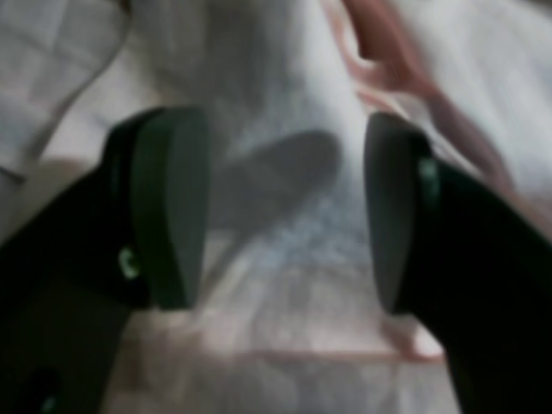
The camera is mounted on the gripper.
The 3D distance between point (347, 386) and point (435, 9) comes to 11.8 cm.
Between point (348, 360) and point (392, 212), the one closer to the camera is point (392, 212).
Relative to the camera, point (541, 222) sits at a depth of 14.1 cm.
Point (348, 360) and point (541, 222) sit about 7.2 cm from each other.
Point (85, 58) lies at roughly 18.1 cm from the camera.
Looking through the camera, point (435, 9) is about 13.8 cm away.
